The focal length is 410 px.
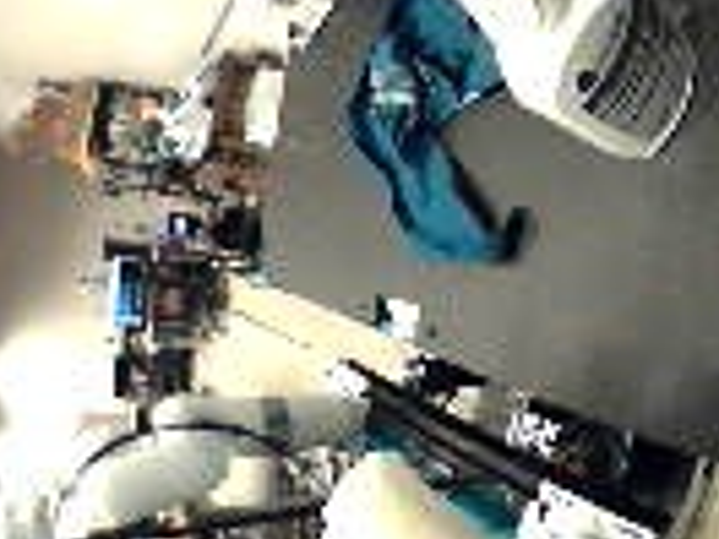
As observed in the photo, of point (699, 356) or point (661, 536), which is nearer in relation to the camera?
point (699, 356)

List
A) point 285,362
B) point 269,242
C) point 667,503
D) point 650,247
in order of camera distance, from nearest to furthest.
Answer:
point 650,247, point 667,503, point 269,242, point 285,362

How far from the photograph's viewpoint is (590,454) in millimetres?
687

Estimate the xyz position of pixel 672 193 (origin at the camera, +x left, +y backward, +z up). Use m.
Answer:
(-0.219, -0.239, 0.050)

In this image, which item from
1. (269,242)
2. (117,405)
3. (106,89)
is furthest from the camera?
(117,405)

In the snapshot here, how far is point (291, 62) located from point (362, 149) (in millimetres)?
634

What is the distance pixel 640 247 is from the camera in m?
0.26

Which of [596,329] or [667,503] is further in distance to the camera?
[667,503]

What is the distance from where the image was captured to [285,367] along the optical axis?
9.188ft

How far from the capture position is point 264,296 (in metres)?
3.31

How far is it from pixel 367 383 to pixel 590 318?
437 millimetres

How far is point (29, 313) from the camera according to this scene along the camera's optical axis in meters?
4.53

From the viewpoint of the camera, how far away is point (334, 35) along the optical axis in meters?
0.76

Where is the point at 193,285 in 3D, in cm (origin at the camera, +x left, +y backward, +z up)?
(194.2, -464.0, -20.7)

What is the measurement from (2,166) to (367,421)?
6.20m

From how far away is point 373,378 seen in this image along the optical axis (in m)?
0.69

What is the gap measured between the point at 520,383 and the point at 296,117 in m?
0.76

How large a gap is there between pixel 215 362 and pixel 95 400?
7.069ft

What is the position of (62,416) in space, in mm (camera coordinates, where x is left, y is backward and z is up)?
(4020, -4705, -2048)

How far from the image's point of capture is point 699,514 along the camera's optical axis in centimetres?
71.4

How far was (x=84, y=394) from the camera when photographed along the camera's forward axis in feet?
15.93

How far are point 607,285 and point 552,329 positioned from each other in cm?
6.0

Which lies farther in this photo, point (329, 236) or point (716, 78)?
point (329, 236)
